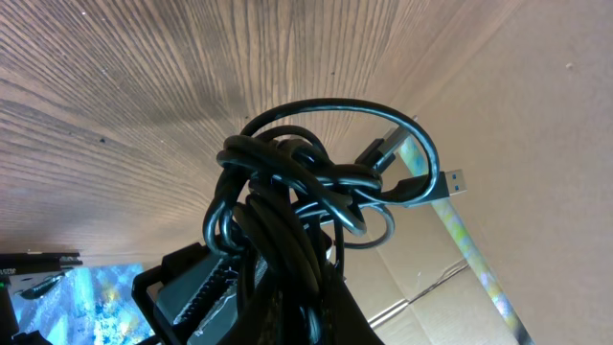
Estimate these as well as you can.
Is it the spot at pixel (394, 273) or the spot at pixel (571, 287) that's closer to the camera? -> The spot at pixel (571, 287).
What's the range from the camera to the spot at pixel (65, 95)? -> 7.6 inches.
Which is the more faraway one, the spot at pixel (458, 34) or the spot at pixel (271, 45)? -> The spot at pixel (458, 34).
